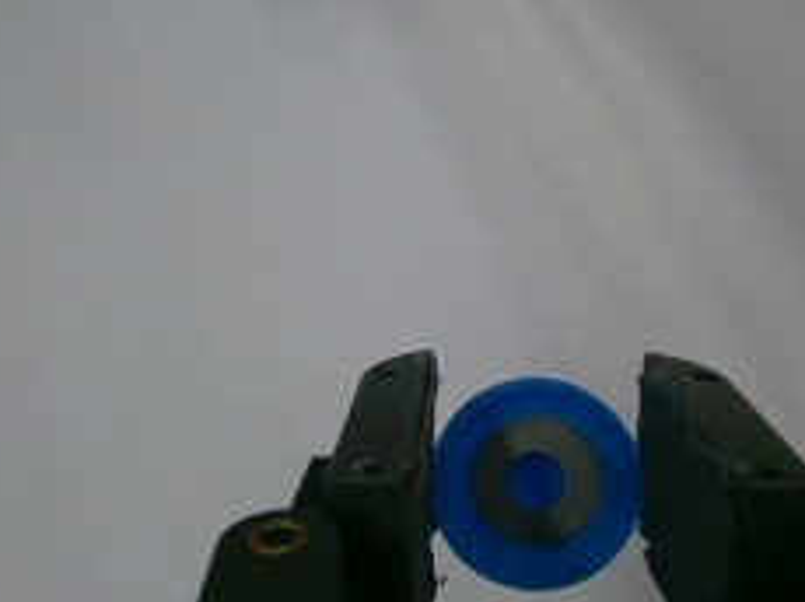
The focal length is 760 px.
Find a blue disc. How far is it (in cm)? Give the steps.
Location: (537, 453)
Endpoints: (537, 379), (537, 589)
Size in the image = 589 - 379 = 210 px
Physical size ≈ 2.4 cm
Depth = focal length * physical size / size in the image = 760 * 2.4 / 210 = 8.7 cm
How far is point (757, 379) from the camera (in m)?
0.182
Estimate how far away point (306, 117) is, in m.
0.229
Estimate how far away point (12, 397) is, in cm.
20.1
